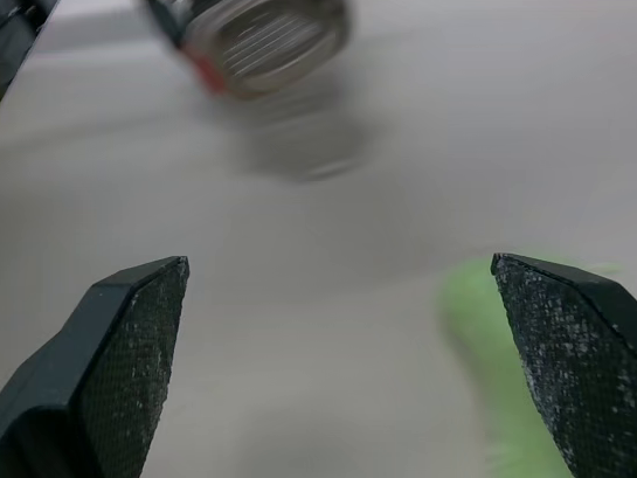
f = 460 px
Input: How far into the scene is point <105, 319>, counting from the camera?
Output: Approx. 2.6 inches.
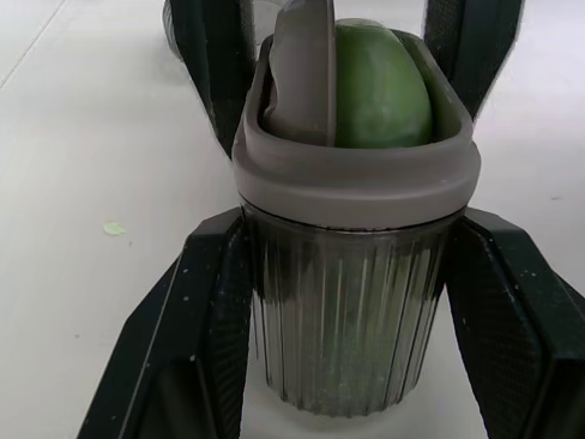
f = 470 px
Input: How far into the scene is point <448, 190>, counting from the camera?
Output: Approx. 2.9 inches.
